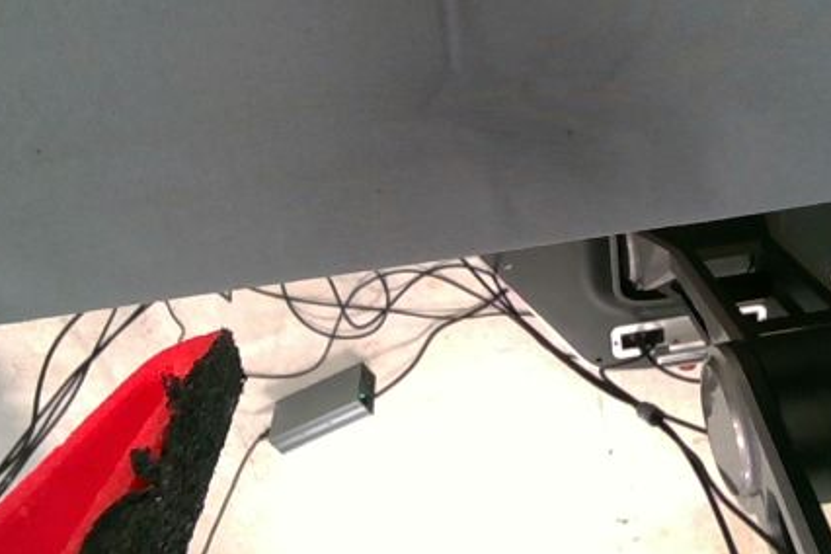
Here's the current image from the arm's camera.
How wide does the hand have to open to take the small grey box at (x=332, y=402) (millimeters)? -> Close to 100 mm.
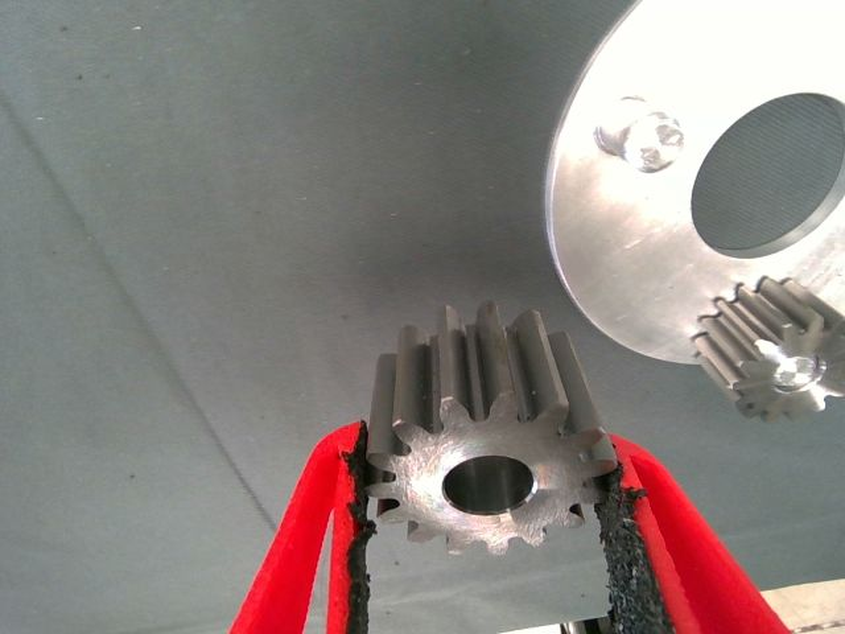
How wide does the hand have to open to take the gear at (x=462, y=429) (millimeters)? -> Close to 39 mm.
